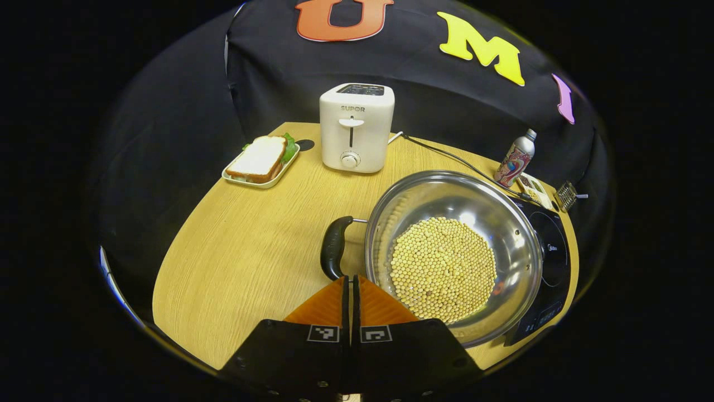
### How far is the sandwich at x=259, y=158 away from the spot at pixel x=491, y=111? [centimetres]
approx 69.4cm

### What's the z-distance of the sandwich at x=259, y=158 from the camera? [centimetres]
Estimated at 28.6cm.

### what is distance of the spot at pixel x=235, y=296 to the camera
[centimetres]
Estimated at 16.0cm.

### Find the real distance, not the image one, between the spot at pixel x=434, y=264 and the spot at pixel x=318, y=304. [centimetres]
Somewhere around 17.5cm.

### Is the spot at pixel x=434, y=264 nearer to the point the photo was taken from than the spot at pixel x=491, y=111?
yes

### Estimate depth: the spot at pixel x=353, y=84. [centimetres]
About 31.8cm from the camera.

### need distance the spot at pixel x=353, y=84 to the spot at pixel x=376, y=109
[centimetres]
Best guess: 18.3cm.

